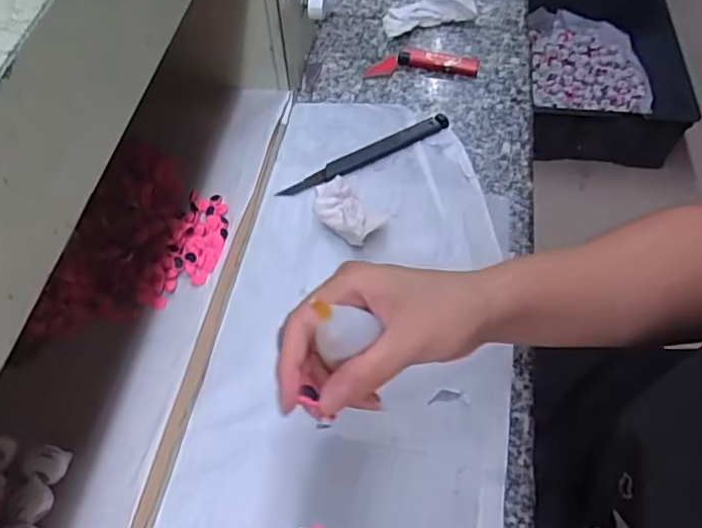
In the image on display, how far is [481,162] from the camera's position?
1.725 ft

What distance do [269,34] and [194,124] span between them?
103 millimetres

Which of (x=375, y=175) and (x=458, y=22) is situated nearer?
(x=375, y=175)

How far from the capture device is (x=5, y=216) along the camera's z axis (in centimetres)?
18.1

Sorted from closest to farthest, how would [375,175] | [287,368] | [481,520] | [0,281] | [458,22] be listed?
[0,281] < [287,368] < [481,520] < [375,175] < [458,22]

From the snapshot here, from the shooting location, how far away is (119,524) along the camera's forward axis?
357mm

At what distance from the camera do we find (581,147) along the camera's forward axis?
65.05 inches

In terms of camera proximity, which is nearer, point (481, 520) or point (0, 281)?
point (0, 281)

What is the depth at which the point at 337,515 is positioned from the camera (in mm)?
382

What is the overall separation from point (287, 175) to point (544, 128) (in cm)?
121.5

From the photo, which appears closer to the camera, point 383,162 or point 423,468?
point 423,468

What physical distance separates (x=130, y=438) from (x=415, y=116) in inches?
14.28

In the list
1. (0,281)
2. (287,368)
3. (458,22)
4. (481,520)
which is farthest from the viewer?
(458,22)

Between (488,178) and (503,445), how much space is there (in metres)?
0.226

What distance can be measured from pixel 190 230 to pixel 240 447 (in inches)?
6.44

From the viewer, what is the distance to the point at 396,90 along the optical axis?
0.571 metres

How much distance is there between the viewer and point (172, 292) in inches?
16.84

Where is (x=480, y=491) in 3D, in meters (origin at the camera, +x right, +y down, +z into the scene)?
(0.079, 0.140, 0.383)

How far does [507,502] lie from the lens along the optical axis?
1.249ft

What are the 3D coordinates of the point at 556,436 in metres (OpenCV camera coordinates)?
(0.166, 0.139, 0.506)

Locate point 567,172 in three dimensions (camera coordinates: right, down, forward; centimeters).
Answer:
(60.9, -26.4, 170.4)

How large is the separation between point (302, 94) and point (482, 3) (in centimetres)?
25.7

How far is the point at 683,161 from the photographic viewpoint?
171.0 cm
